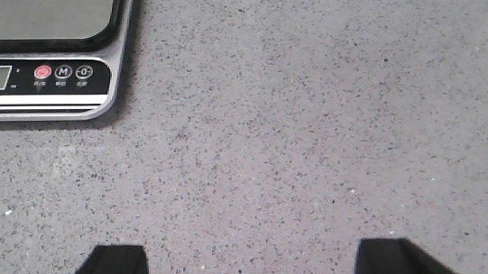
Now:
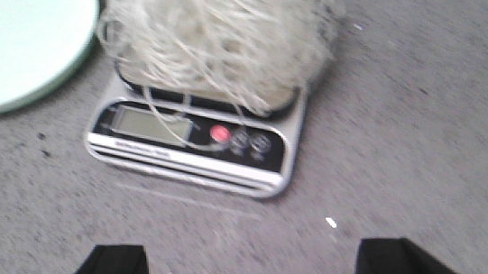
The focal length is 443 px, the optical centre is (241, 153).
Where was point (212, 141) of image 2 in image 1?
[34, 80]
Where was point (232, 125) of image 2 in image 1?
[53, 62]
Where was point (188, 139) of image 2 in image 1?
[8, 82]
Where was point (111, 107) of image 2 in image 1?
out of view
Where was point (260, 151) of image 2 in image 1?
[85, 79]
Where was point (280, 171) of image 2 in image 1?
[106, 93]
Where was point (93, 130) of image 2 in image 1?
out of view
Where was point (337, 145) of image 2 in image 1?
[166, 67]
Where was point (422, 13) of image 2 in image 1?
out of view
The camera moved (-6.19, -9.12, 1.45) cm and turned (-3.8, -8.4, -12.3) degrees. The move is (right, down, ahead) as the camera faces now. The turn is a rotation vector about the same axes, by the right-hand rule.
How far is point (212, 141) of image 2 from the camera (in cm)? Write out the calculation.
In image 1: (34, 80)
Lens distortion: small
Corrected for the turn = (34, 80) rotated by (3.8, 8.4, 12.3) degrees = (128, 20)
Disparity in y = 20 - 141 = -121 px
Pixels from centre = 20 - 153 = -133 px
Depth = (focal length * move down - pixels from centre * move ahead) / disparity = (443 * (-9.12) - (-133) * 1.45) / (-121) = (-4040.16 - (-192.85)) / (-121) = -3847.31 / (-121) = 31.8 cm
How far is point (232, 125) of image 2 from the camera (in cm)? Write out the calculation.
In image 1: (53, 62)
Lens distortion: small
Corrected for the turn = (53, 62) rotated by (3.8, 8.4, 12.3) degrees = (148, 6)
Disparity in y = 6 - 125 = -119 px
Pixels from centre = 6 - 153 = -147 px
Depth = (focal length * move down - pixels from centre * move ahead) / disparity = (443 * (-9.12) - (-147) * 1.45) / (-119) = (-4040.16 - (-213.15)) / (-119) = -3827.01 / (-119) = 32.2 cm
